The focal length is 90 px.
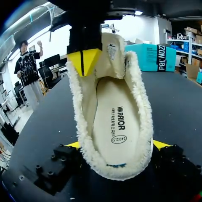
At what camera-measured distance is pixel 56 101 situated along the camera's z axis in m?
0.258

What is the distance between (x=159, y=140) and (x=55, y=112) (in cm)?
23.0

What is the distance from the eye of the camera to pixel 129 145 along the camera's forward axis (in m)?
0.073

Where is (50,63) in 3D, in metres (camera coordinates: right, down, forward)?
(-1.692, -1.203, 2.345)

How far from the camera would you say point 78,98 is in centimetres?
9.7

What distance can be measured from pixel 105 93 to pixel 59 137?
0.380 feet

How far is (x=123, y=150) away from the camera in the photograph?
2.74 inches

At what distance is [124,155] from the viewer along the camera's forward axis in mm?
64

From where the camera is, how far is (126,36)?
2.485 metres

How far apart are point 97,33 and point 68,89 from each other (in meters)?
0.267

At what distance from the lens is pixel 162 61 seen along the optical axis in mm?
342

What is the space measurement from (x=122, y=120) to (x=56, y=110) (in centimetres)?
17.7

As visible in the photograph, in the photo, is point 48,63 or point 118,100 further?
point 48,63

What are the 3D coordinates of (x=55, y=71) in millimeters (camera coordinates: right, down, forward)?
(-1401, -897, 2328)

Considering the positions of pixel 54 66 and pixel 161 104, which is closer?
pixel 161 104

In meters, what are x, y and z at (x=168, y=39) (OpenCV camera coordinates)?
(2.441, -2.557, 2.093)

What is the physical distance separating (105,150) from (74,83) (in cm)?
8.3

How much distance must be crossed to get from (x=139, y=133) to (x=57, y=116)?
18.4 centimetres

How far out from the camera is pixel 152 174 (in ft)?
0.193

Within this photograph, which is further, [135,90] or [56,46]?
[56,46]

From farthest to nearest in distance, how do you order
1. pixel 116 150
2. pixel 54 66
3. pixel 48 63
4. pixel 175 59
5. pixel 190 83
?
pixel 54 66, pixel 48 63, pixel 175 59, pixel 190 83, pixel 116 150

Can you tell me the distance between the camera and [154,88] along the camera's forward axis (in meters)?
0.220

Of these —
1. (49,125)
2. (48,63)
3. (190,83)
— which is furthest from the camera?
(48,63)
